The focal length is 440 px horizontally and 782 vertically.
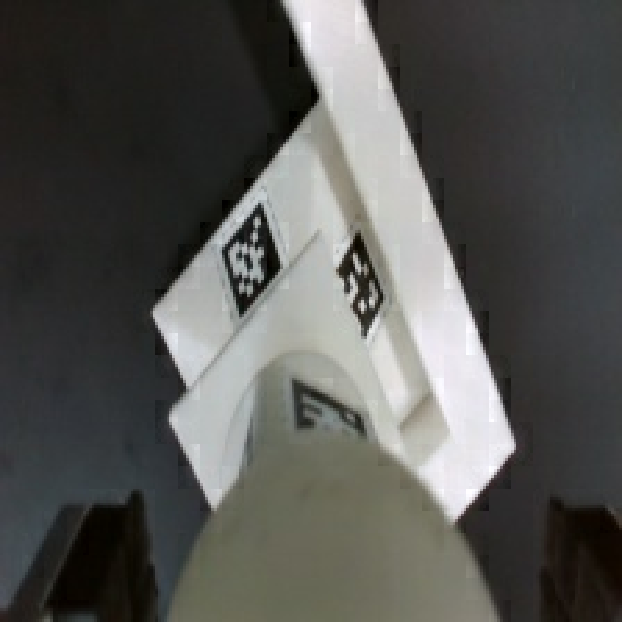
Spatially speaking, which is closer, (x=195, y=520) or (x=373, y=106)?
(x=373, y=106)

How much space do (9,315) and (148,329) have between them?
5.8 cm

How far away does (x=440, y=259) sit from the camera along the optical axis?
165 millimetres

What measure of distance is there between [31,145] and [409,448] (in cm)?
17.1

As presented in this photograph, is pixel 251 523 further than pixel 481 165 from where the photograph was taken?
No

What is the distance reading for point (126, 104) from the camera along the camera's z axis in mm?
178

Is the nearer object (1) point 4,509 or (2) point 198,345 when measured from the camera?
(2) point 198,345

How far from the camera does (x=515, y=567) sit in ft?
0.720

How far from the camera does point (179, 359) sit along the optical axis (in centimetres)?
18.3

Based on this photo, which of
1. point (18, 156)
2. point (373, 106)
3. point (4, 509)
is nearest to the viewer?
point (373, 106)

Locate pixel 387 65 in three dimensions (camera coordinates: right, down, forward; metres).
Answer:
(0.030, -0.056, 0.183)

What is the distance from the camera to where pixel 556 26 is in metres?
0.184

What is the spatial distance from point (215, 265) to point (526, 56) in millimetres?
139

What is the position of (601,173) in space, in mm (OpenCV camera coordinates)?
(126, -33, 194)

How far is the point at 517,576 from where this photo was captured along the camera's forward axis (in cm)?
22.0

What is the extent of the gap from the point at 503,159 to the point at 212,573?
17.0 centimetres

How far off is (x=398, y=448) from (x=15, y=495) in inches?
6.86

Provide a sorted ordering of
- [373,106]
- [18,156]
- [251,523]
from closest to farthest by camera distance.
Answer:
[251,523], [373,106], [18,156]

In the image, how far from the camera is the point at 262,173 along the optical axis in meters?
0.179

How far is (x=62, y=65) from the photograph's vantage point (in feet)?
0.573

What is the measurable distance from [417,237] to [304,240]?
43 millimetres

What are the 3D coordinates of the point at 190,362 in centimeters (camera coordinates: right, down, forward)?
(-5.2, 1.3, 18.2)

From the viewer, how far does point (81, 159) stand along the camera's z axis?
0.180 m
